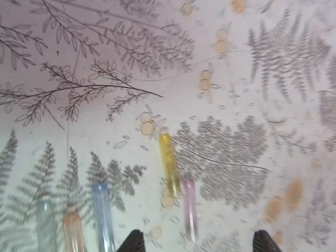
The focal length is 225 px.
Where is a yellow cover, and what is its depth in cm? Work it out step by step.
Pixel: (169, 163)
Endpoints: (164, 132), (176, 197)
Size in the image = √((176 − 164)² + (197 − 132)²) = 66 px
Actual size ≈ 5.1 cm
Depth = focal length × actual size ÷ size in the image = 225 × 5.1 ÷ 66 = 17.4 cm
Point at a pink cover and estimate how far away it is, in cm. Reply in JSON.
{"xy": [191, 209], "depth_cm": 19.1}
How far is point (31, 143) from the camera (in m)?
0.128
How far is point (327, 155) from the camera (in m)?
0.313
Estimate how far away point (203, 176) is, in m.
0.196
